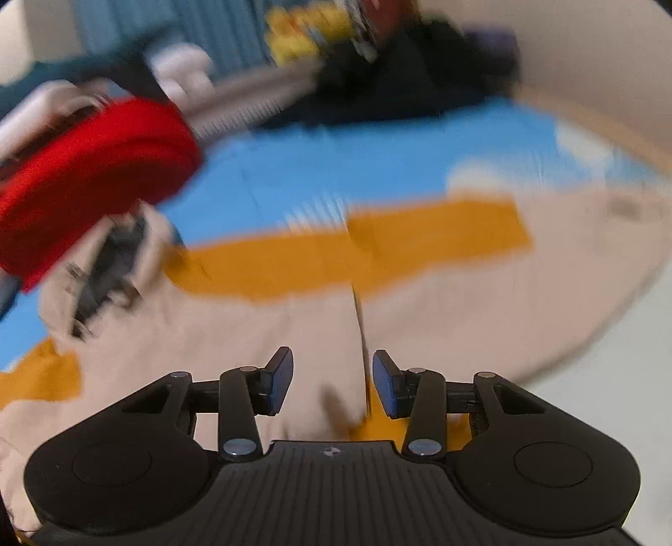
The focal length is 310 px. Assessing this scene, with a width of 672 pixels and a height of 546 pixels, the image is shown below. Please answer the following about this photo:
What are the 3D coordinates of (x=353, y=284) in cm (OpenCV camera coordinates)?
(1.8, 0.1, 29.6)

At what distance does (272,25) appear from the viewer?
934mm

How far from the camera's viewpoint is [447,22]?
0.532 meters

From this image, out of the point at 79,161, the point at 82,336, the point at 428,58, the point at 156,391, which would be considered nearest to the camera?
the point at 156,391

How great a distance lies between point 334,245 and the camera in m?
0.354

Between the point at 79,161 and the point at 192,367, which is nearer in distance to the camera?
the point at 192,367

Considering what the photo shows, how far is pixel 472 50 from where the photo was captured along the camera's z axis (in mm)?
544

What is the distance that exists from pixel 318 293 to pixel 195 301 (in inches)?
5.72

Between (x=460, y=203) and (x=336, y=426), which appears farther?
(x=460, y=203)

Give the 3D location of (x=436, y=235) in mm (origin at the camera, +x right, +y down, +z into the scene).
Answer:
(101, -46, 298)

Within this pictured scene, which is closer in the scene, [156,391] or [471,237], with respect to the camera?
[156,391]

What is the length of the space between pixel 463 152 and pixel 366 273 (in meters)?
0.343

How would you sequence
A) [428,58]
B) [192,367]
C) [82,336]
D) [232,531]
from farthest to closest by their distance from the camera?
[428,58], [82,336], [192,367], [232,531]

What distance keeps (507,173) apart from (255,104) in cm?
88.7

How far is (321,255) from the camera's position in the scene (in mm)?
343

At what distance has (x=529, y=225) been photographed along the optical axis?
30.0 cm

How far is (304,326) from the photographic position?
0.883ft

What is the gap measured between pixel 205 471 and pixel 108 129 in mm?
703

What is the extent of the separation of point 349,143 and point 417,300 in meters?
0.454

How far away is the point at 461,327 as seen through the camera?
0.711ft

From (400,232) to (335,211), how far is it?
0.125m

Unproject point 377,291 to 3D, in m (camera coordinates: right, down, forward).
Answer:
(0.037, 0.008, 0.272)

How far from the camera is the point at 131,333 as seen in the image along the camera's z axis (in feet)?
1.021
